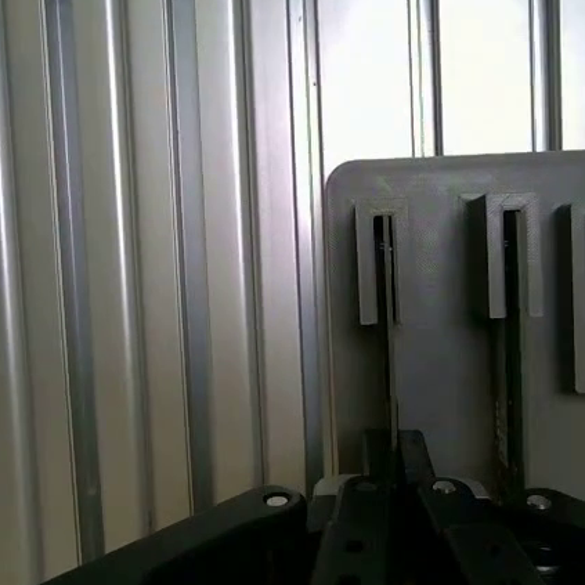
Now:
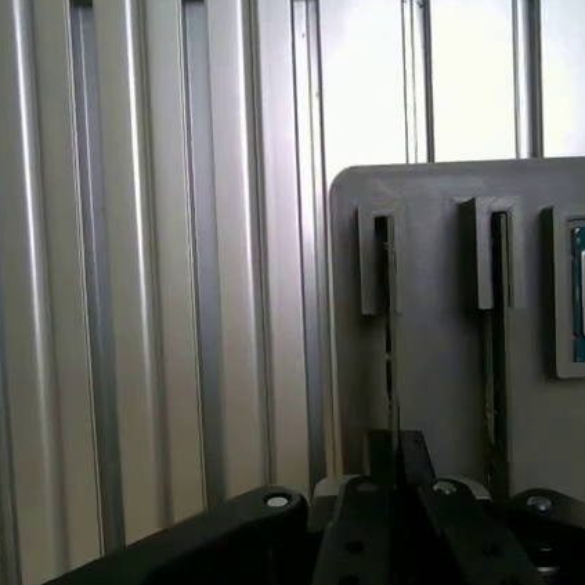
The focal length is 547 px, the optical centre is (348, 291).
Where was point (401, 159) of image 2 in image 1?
[406, 151]
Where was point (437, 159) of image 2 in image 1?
[445, 151]
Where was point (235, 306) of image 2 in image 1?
[224, 311]
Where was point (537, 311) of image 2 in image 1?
[553, 319]
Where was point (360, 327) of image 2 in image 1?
[358, 335]
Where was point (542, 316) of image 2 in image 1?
[559, 323]
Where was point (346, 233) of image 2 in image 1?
[342, 233]
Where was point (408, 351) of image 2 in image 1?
[412, 362]
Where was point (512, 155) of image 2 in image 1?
[526, 148]
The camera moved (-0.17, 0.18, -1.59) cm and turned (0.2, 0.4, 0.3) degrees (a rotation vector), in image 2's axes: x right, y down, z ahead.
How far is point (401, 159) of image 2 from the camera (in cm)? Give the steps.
Same point in image 1: (406, 151)
Lens distortion: small
Without the rotation = (406, 151) rotated by (-0.2, -0.4, -0.3) degrees = (401, 153)
Disparity in y = 153 - 159 = -6 px, too small to triangulate
Depth: about 19.6 cm
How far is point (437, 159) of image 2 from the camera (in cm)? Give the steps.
Same point in image 1: (445, 151)
Lens distortion: small
Without the rotation = (445, 151) rotated by (-0.2, -0.4, -0.3) degrees = (440, 153)
Disparity in y = 153 - 159 = -6 px, too small to triangulate
Depth: about 19.5 cm
